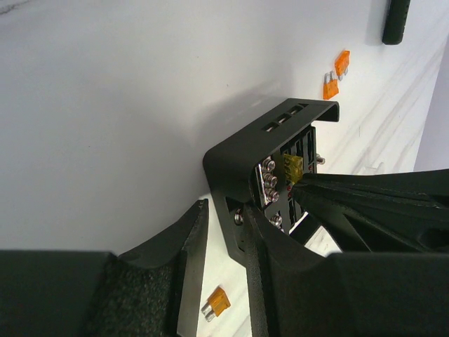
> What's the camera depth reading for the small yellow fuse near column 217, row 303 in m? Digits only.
0.183
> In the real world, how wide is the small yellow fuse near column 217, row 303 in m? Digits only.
0.019
